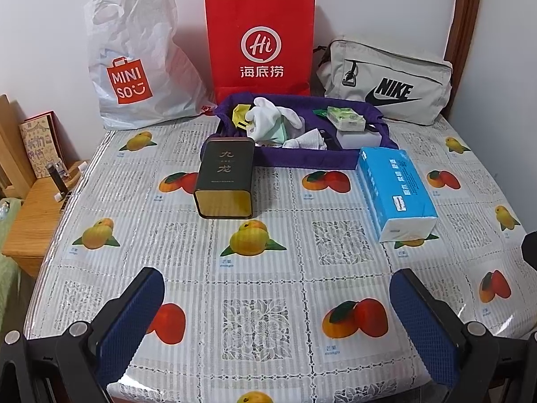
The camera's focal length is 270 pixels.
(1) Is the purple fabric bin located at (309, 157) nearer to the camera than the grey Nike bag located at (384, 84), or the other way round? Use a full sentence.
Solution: Looking at the grey Nike bag located at (384, 84) and the purple fabric bin located at (309, 157), the camera sits closer to the purple fabric bin.
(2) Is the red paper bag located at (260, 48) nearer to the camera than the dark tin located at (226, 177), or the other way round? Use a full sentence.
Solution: Looking at the dark tin located at (226, 177) and the red paper bag located at (260, 48), the camera sits closer to the dark tin.
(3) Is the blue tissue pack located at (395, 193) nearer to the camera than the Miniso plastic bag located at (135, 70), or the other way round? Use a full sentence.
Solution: Looking at the Miniso plastic bag located at (135, 70) and the blue tissue pack located at (395, 193), the camera sits closer to the blue tissue pack.
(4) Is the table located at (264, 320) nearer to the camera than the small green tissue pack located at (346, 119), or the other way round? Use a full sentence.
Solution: Looking at the small green tissue pack located at (346, 119) and the table located at (264, 320), the camera sits closer to the table.
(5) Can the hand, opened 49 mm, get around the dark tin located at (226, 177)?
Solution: No.
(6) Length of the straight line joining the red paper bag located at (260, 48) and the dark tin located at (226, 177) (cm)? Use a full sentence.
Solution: Taking depth into account, the red paper bag located at (260, 48) and the dark tin located at (226, 177) are 32.9 cm apart.
